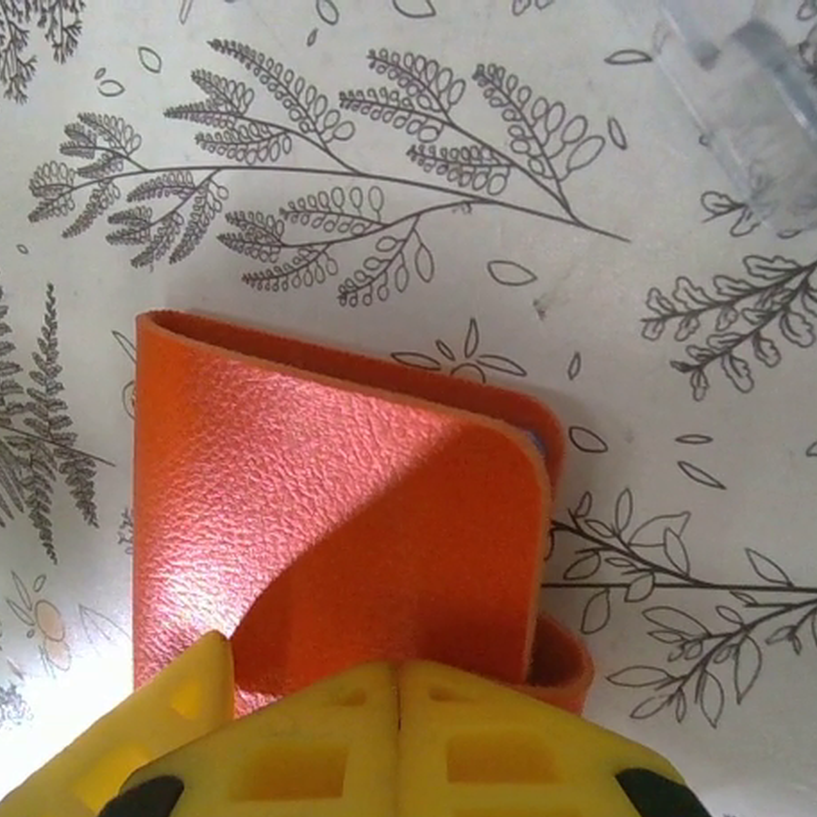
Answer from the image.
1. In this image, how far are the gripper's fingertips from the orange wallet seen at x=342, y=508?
Roughly 2.6 centimeters
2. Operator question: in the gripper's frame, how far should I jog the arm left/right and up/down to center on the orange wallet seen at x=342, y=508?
Left by 0.7 centimeters / up by 2.3 centimeters
